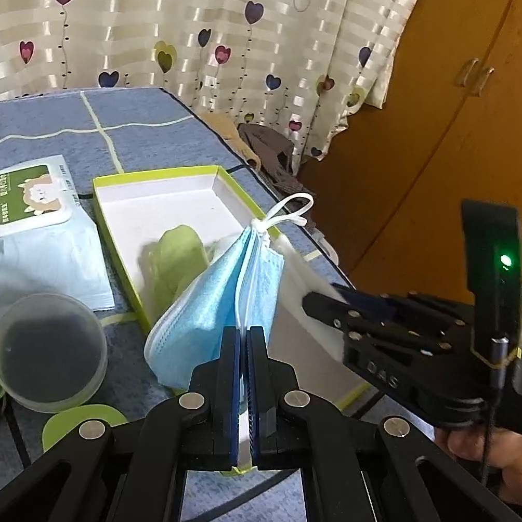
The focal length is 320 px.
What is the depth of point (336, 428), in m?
0.065
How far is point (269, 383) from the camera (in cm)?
8.5
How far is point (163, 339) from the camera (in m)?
0.134
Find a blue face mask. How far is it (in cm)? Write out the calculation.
Pixel: (236, 291)
Endpoints: (211, 265), (271, 324)
Size in pixels = sqrt((271 - 211)**2 + (324 - 265)**2) = 84 px
Actual size ~ 3.9 cm
Distance from the camera = focal length * actual size / size in pixels = 320 * 3.9 / 84 = 14.9 cm
